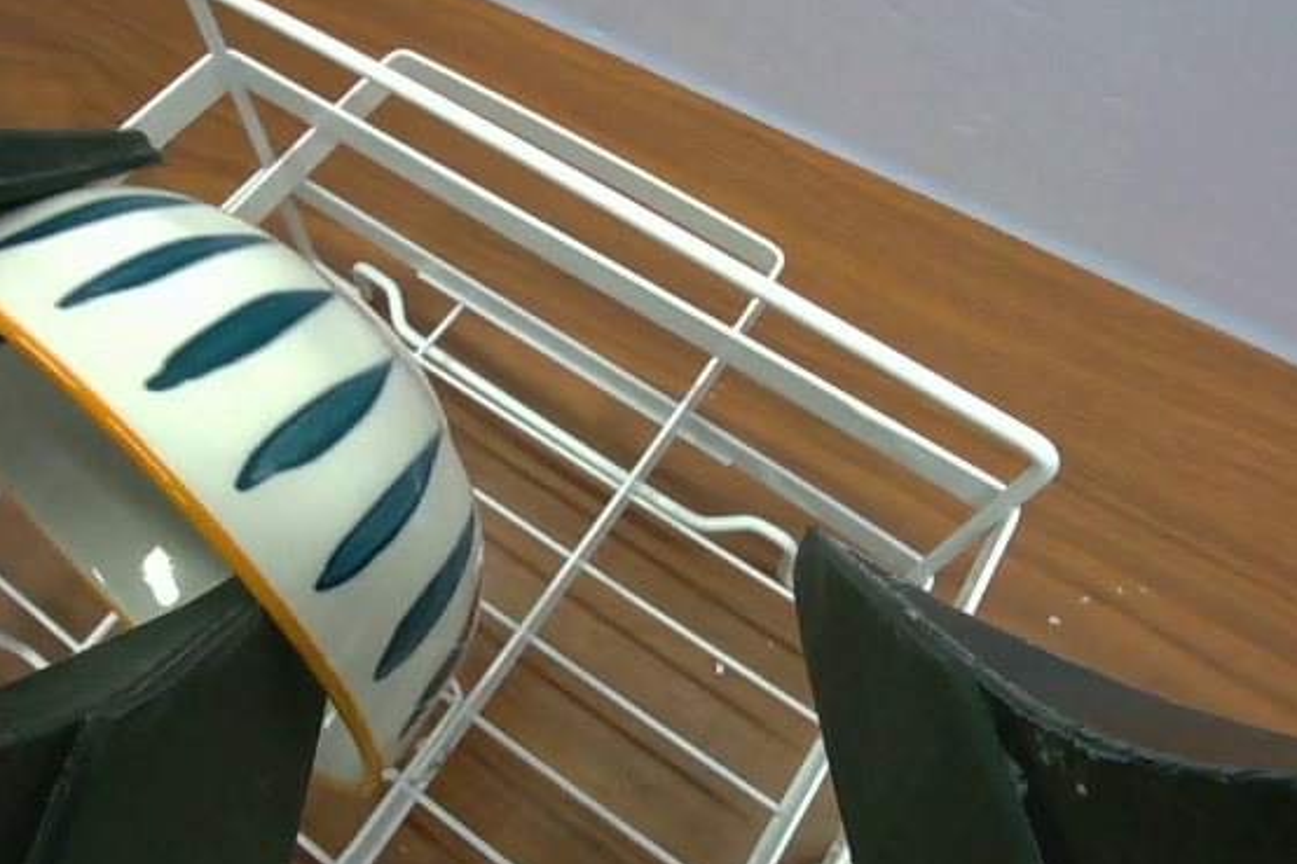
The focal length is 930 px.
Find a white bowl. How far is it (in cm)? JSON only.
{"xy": [197, 415], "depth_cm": 11.1}
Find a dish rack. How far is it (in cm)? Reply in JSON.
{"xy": [743, 544], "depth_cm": 32.2}
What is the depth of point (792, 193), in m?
0.388
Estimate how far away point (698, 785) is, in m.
0.291
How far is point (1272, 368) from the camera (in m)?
0.350
